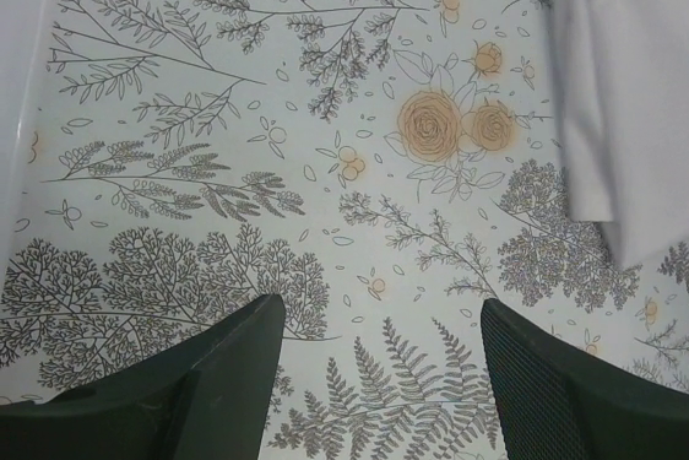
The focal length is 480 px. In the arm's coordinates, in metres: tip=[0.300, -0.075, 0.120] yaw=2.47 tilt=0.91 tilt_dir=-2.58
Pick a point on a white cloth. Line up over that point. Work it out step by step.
White cloth: pixel (668, 37)
Where the gripper would land: (299, 277)
Error right in the image ~ 0.252 m
Error up in the image ~ 0.160 m
Image right, in the arm's axes = (cos(yaw), sin(yaw)) = (cos(2.47), sin(2.47)) = (-0.783, 0.622)
Image up, in the arm's axes = (-sin(yaw), cos(yaw)) = (-0.622, -0.783)
Move = error right * image right + error up * image up = 0.252 * (-0.783, 0.622) + 0.160 * (-0.622, -0.783) = (-0.297, 0.031) m
New position = tip + move = (0.300, -0.075) + (-0.297, 0.031) = (0.003, -0.044) m
Length of the move = sqrt((-0.297)**2 + 0.031**2) = 0.299 m
Lined up to begin with (within 0.02 m)? 0.299 >= 0.02, so no
